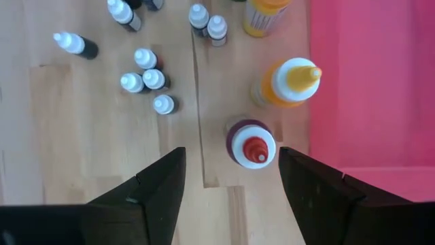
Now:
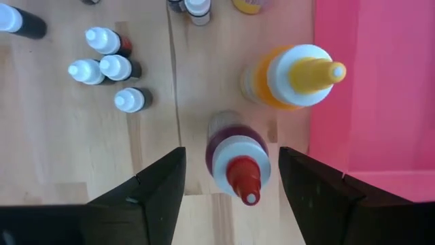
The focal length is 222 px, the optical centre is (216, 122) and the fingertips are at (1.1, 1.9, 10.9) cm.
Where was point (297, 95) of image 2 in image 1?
[293, 93]
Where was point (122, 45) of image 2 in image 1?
[157, 62]
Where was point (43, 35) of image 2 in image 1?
[95, 56]
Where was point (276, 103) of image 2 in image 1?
[279, 101]
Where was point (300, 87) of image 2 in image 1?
[294, 87]
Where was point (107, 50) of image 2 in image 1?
[148, 66]
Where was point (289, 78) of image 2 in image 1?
[286, 81]
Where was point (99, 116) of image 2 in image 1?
[135, 118]
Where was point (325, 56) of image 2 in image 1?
[309, 64]
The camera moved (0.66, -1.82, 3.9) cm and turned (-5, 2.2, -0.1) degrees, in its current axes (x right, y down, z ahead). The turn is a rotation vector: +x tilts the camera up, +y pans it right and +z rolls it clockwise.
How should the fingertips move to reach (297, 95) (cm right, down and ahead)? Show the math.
In image 1: (293, 93)
Lens distortion: small
Corrected for the turn = (293, 93) rotated by (5, -2.2, 0.1) degrees = (285, 74)
Shift in y = 74 - 95 = -21 px
Pixels from centre = 74 - 122 = -48 px
Depth = (focal length * move down - pixels from centre * move ahead) / shift = (222 * (-1.82) - (-48) * 3.9) / (-21) = (-404.04 - (-187.2)) / (-21) = -216.84 / (-21) = 10.3 cm
Right of the camera = (x - centre x) * depth / focal length = (297 - 216) * 10.3 / 222 = 3.8 cm
Down from the camera = (y - centre y) * depth / focal length = (95 - 122) * 10.3 / 222 = -1.3 cm
From the fingertips = (right, down, depth) - fingertips = (3.8, -1.3, 10.3) - (1.1, 1.9, 10.9) = (2.7, -3.2, -0.6) cm
Between the fingers? no
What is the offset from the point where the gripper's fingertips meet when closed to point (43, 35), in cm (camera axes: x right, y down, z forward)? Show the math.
In image 1: (95, 56)
Lens distortion: small
Corrected for the turn = (95, 56) rotated by (5, -2.2, 0.1) degrees = (80, 32)
Shift in x = 80 - 43 = 37 px
Pixels from centre = 80 - 216 = -136 px
Depth = (focal length * move right - pixels from centre * move ahead) / shift = (222 * 0.66 - (-136) * 3.9) / 37 = (146.52 - (-530.4)) / 37 = 676.92 / 37 = 18.3 cm
Right of the camera: about -14.5 cm
Down from the camera: about -7.3 cm
From the fingertips = (right, down, depth) - fingertips = (-14.5, -7.3, 18.3) - (1.1, 1.9, 10.9) = (-15.6, -9.2, 7.4) cm
Between the fingers? no
